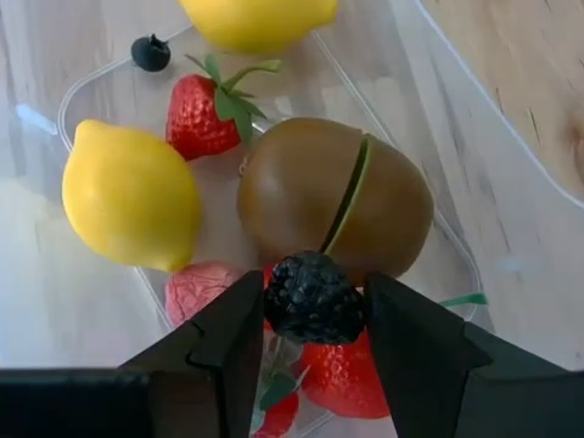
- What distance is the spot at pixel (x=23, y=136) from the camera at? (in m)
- The camera is 0.161m from the spot at pixel (x=23, y=136).
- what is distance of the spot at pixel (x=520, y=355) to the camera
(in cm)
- Somewhere near 6.4cm.
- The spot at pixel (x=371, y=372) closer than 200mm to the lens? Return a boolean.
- True
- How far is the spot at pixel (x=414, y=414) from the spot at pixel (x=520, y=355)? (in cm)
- About 2.4cm apart.
